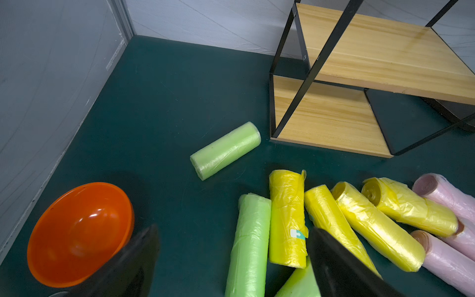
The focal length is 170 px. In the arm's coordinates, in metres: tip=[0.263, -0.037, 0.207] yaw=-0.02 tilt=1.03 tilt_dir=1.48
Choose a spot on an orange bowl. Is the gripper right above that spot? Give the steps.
Orange bowl: pixel (83, 229)
Spot straight below the gripper: (221, 248)
Gap right in the picture ≈ -0.198 m
Gap up in the picture ≈ 0.020 m
Picture right, in the arm's axes = (cos(yaw), sin(yaw)) = (cos(-0.02), sin(-0.02)) = (1.000, -0.020)
Picture up, in the arm's axes = (-sin(yaw), cos(yaw)) = (0.020, 1.000)
Move = gap right × picture right + gap up × picture up = -0.198 × (1.000, -0.020) + 0.020 × (0.020, 1.000) = (-0.198, 0.024) m
New position = tip + move = (0.263, -0.037) + (-0.198, 0.024) = (0.065, -0.013) m
Length of the move = √((-0.198)² + 0.024²) = 0.199 m
Lined up (within 0.02 m)? 0.199 ≥ 0.02, so no
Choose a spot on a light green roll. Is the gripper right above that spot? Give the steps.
Light green roll: pixel (238, 142)
Spot straight below the gripper: (221, 248)
Gap right in the picture ≈ 0.023 m
Gap up in the picture ≈ 0.158 m
Picture right, in the arm's axes = (cos(yaw), sin(yaw)) = (cos(-0.02), sin(-0.02)) = (1.000, -0.020)
Picture up, in the arm's axes = (-sin(yaw), cos(yaw)) = (0.020, 1.000)
Move = gap right × picture right + gap up × picture up = 0.023 × (1.000, -0.020) + 0.158 × (0.020, 1.000) = (0.026, 0.158) m
New position = tip + move = (0.263, -0.037) + (0.026, 0.158) = (0.289, 0.121) m
Length of the move = √(0.026² + 0.158²) = 0.160 m
Lined up (within 0.02 m)? 0.160 ≥ 0.02, so no
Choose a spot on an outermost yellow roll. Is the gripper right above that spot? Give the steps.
Outermost yellow roll: pixel (289, 231)
Spot straight below the gripper: (221, 248)
Gap right in the picture ≈ 0.097 m
Gap up in the picture ≈ 0.019 m
Picture right, in the arm's axes = (cos(yaw), sin(yaw)) = (cos(-0.02), sin(-0.02)) = (1.000, -0.020)
Picture up, in the arm's axes = (-sin(yaw), cos(yaw)) = (0.020, 1.000)
Move = gap right × picture right + gap up × picture up = 0.097 × (1.000, -0.020) + 0.019 × (0.020, 1.000) = (0.097, 0.017) m
New position = tip + move = (0.263, -0.037) + (0.097, 0.017) = (0.360, -0.020) m
Length of the move = √(0.097² + 0.017²) = 0.098 m
Lined up (within 0.02 m)? 0.098 ≥ 0.02, so no
